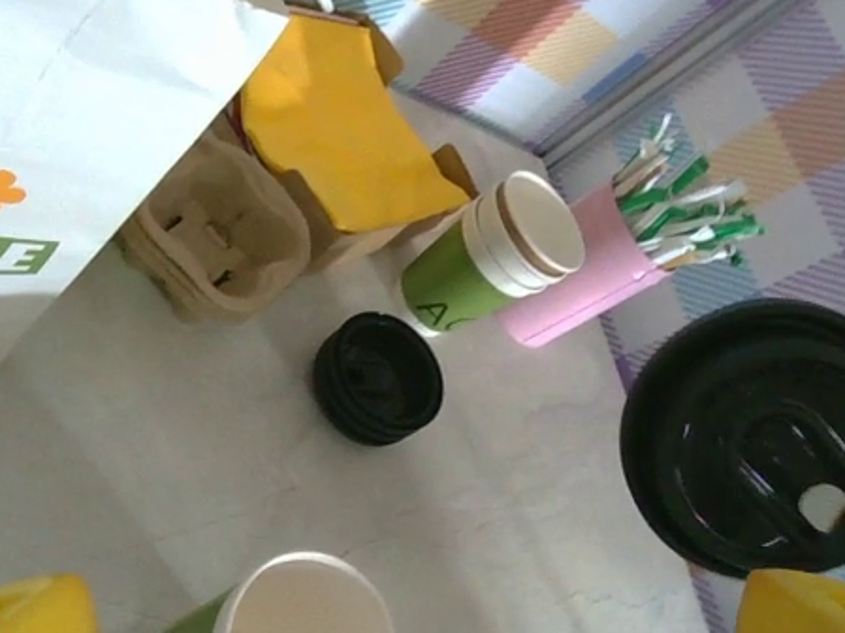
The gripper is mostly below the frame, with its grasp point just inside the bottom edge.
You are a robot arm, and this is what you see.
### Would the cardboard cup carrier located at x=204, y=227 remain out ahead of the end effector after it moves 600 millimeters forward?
no

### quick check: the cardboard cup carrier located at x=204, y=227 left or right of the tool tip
left

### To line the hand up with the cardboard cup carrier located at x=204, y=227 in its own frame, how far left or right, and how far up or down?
133 millimeters left; 76 millimeters down

